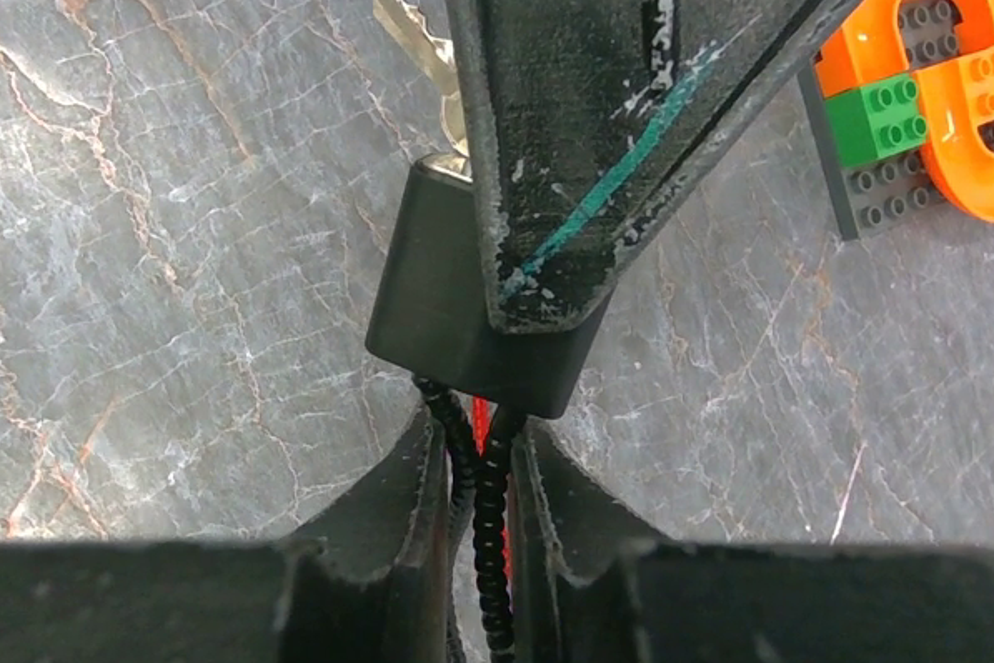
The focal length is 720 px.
- jaw tips to the key near x=397, y=14 forward along the approach axis: 15.2 cm
- jaw tips to the green brick forward along the approach axis: 17.7 cm
- sideways alignment to the green brick: 16.2 cm to the right
- end effector lateral offset to the key near x=397, y=14: 2.9 cm to the left
